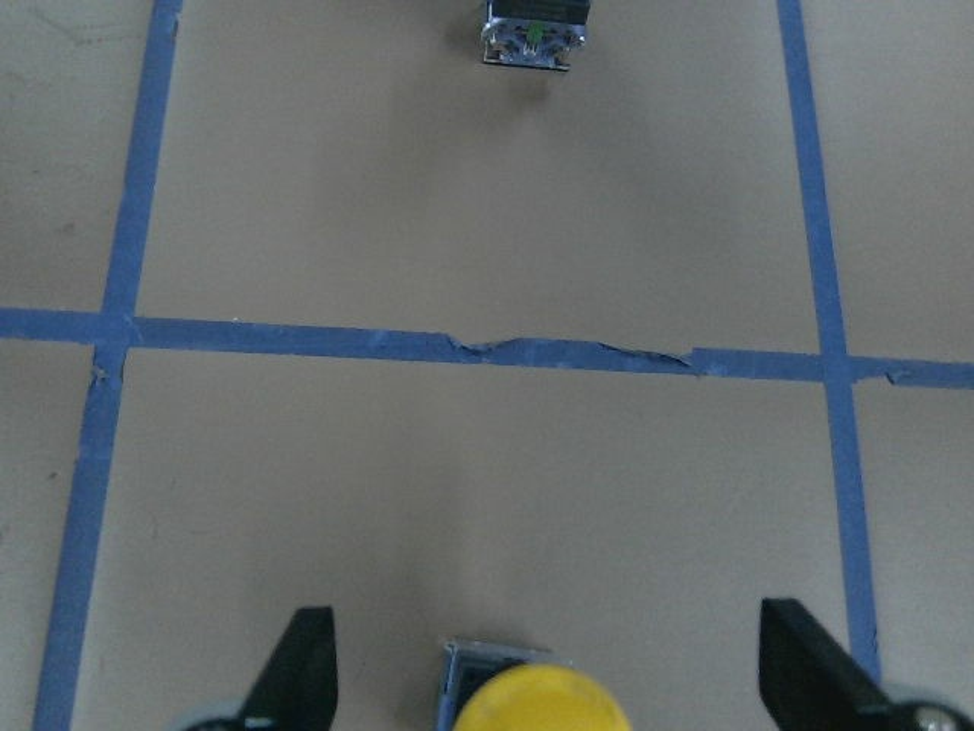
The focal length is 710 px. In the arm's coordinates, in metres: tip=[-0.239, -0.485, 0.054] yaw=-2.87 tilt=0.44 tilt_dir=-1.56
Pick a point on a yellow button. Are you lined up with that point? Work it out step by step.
Yellow button: at (533, 696)
Where the gripper would land: (508, 614)
Offset right in the image ~ 0.004 m
Offset up in the image ~ -0.020 m
Image right, in the arm's axes = (cos(yaw), sin(yaw)) = (cos(-2.87), sin(-2.87)) = (-0.963, -0.268)
Image up, in the arm's axes = (-sin(yaw), cos(yaw)) = (0.268, -0.963)
Move = offset right * image right + offset up * image up = 0.004 * (-0.963, -0.268) + (-0.020) * (0.268, -0.963) = (-0.009, 0.018) m
Goal = tip + move = (-0.239, -0.485) + (-0.009, 0.018) = (-0.248, -0.467) m
Length of the move = sqrt((-0.009)**2 + 0.018**2) = 0.02012 m
Lined up (within 0.02 m)? 0.02012 >= 0.02, so no
